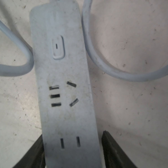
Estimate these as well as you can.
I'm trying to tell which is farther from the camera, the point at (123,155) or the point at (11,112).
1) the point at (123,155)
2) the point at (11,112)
2) the point at (11,112)

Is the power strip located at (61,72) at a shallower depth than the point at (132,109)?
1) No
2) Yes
2) Yes

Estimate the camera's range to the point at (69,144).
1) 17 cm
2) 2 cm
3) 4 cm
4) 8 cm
4) 8 cm

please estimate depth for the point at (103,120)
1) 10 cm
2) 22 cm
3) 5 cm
1) 10 cm

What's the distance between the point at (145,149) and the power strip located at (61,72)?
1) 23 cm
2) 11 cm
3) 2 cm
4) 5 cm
2) 11 cm

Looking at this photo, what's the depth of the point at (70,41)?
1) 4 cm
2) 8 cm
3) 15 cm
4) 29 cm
2) 8 cm

